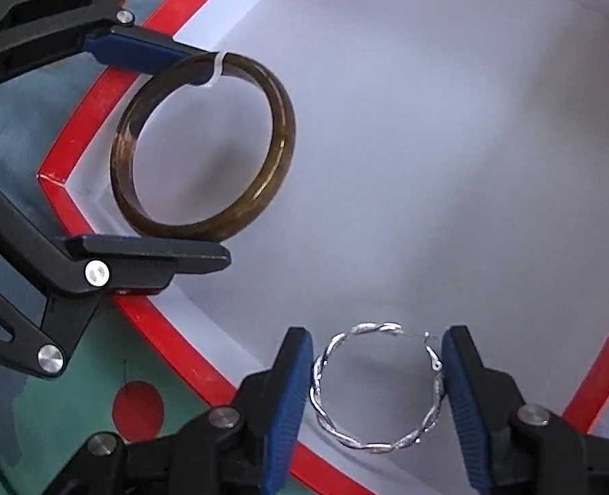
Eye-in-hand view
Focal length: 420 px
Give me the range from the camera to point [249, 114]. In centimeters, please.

15.6

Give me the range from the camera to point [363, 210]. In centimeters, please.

13.6

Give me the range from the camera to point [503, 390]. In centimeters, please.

8.1

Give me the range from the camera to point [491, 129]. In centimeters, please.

13.2

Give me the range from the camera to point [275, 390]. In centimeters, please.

9.3

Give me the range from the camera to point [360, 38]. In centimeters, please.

15.7

